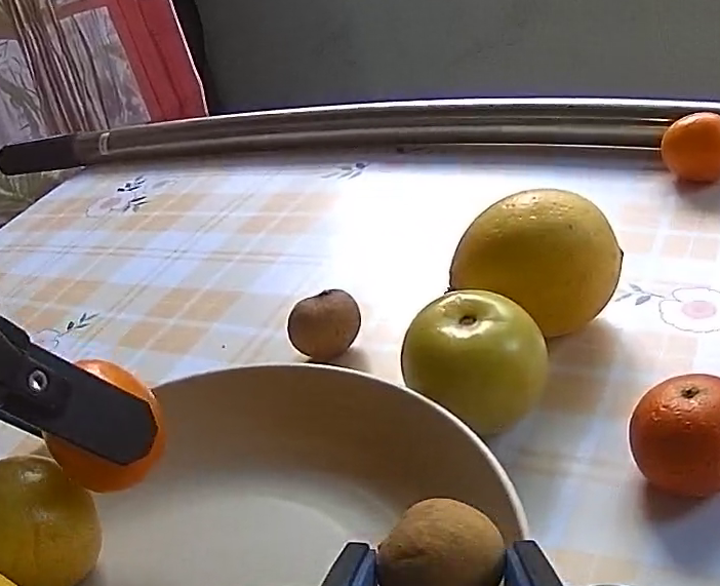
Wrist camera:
What distance is the surface at column 478, row 367 from the camera at, in mm?
roughly 223 millimetres
What depth would a depth sensor at the camera report for the surface at column 376, row 460, in mm?
roughly 228 millimetres
Estimate how far from the lens the surface at column 386, row 170 is. Report lengths in mm.
roughly 445 millimetres
Camera distance of the surface at column 684, row 388, in mm?
roughly 196 millimetres
Estimate depth: the surface at column 176, row 412. Report lengths in mm.
roughly 255 millimetres
depth check: the surface at column 393, row 91 vs the surface at column 20, row 551, which is farther
the surface at column 393, row 91
Can you estimate how far the surface at column 684, row 388 is from the surface at column 478, row 367, in mm?
roughly 61 millimetres
What's the as-the-crow-flies distance from the surface at column 376, row 460 to the surface at column 176, row 412, in mm?
roughly 74 millimetres
